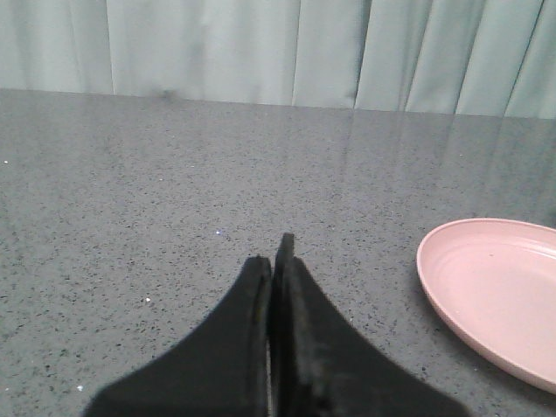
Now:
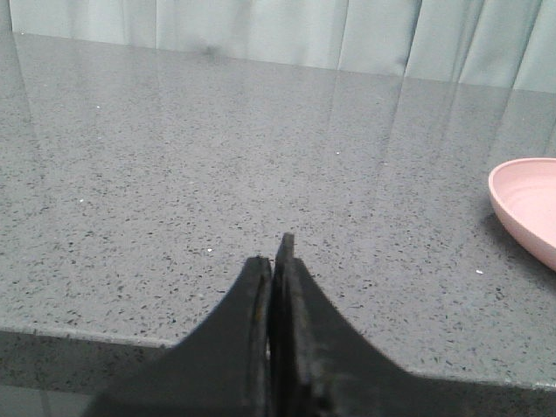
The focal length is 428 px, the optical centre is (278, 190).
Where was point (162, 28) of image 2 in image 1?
[117, 73]
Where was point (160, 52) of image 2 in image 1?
[117, 98]
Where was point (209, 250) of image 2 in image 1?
hidden
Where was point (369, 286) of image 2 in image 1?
hidden
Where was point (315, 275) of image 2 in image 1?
hidden
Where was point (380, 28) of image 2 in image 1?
[329, 65]
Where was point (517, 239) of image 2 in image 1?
[437, 315]
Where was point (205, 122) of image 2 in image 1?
[163, 191]
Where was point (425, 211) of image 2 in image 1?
[364, 283]
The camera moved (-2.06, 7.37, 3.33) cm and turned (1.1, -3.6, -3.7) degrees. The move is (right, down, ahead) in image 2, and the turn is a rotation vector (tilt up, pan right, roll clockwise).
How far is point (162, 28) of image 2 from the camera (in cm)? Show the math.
Same point in image 1: (117, 73)
Lens distortion: small
Without the rotation = (117, 73) rotated by (-1.1, 3.6, 3.7) degrees = (155, 75)
Parallax in y = 75 - 28 = 47 px
Pixels from centre = 75 - 190 = -115 px
Depth = (focal length · move down - pixels from centre · move ahead) / parallax = (428 · 7.37 - (-115) · 3.33) / 47 = (3154.36 - (-382.95)) / 47 = 3537.31 / 47 = 75.3 cm
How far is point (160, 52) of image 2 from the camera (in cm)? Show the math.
Same point in image 1: (117, 98)
Lens distortion: small
Without the rotation = (117, 98) rotated by (-1.1, 3.6, 3.7) degrees = (153, 99)
Parallax in y = 99 - 52 = 47 px
Pixels from centre = 99 - 190 = -91 px
Depth = (focal length · move down - pixels from centre · move ahead) / parallax = (428 · 7.37 - (-91) · 3.33) / 47 = (3154.36 - (-303.03)) / 47 = 3457.39 / 47 = 73.6 cm
